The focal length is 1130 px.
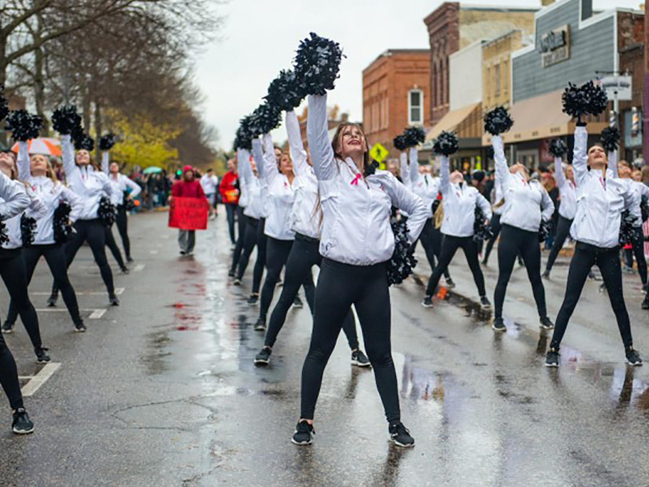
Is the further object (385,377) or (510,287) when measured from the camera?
(510,287)

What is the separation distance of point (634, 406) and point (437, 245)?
36.8ft

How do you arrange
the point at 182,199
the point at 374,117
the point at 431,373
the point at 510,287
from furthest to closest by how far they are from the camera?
1. the point at 374,117
2. the point at 182,199
3. the point at 510,287
4. the point at 431,373

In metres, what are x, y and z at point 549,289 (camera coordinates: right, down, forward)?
(3.32, 0.67, 16.57)

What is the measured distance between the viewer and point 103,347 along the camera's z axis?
10.8 meters

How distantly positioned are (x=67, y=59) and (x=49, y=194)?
27925 mm

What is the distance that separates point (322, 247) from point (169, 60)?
36.8 meters

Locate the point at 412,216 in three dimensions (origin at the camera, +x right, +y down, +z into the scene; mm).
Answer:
(555, -171, 7075)

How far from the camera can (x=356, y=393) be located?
8335 mm

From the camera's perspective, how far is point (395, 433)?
6659 mm

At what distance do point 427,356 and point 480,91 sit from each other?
40.5m

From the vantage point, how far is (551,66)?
3885cm

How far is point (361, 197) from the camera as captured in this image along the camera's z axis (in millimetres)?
6545

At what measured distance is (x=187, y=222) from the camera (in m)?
24.5

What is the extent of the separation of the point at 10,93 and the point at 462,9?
26.3 metres

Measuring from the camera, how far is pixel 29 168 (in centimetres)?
1054

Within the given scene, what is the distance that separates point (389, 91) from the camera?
7232cm

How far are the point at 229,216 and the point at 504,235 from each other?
1451 centimetres

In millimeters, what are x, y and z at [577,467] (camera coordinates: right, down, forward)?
(1375, 1217, 6082)

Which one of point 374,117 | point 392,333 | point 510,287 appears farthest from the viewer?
point 374,117

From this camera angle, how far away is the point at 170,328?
12.3 meters

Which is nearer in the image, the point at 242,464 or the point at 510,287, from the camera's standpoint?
the point at 242,464

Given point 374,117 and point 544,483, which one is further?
point 374,117
